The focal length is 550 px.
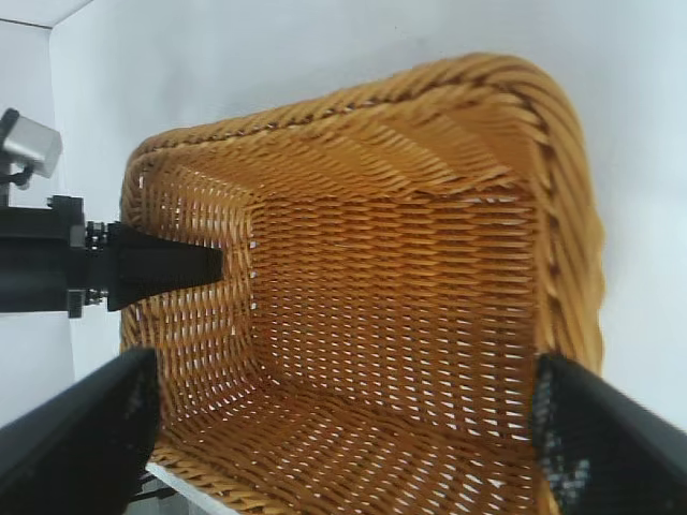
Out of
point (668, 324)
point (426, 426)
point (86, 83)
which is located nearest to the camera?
point (668, 324)

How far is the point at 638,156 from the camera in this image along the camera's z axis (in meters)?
0.26

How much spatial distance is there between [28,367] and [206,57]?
0.48 meters

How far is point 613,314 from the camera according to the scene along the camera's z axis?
0.27 metres

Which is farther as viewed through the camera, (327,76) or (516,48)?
(327,76)

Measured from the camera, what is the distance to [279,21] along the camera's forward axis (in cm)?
41.3

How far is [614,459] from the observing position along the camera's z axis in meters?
0.09

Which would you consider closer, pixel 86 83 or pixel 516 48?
pixel 516 48

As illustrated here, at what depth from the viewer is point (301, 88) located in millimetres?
403

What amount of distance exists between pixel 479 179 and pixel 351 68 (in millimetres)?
130

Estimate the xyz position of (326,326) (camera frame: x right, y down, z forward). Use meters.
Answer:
(-0.014, 0.058, 0.390)

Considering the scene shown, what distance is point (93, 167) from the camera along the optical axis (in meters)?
0.62

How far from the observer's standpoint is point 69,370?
735 mm

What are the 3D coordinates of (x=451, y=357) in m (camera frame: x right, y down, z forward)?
(0.061, 0.066, 0.325)

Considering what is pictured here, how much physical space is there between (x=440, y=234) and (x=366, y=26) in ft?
0.48

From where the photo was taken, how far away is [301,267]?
40.4cm

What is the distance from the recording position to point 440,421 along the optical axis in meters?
0.33

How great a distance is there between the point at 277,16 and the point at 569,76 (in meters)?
0.23

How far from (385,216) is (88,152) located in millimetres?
428

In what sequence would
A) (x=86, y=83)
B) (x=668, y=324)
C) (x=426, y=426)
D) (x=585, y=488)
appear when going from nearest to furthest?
(x=585, y=488), (x=668, y=324), (x=426, y=426), (x=86, y=83)

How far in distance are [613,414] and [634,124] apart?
0.691ft

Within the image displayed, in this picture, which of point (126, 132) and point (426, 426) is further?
point (126, 132)

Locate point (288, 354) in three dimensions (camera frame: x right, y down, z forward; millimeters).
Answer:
(-44, 82, 416)
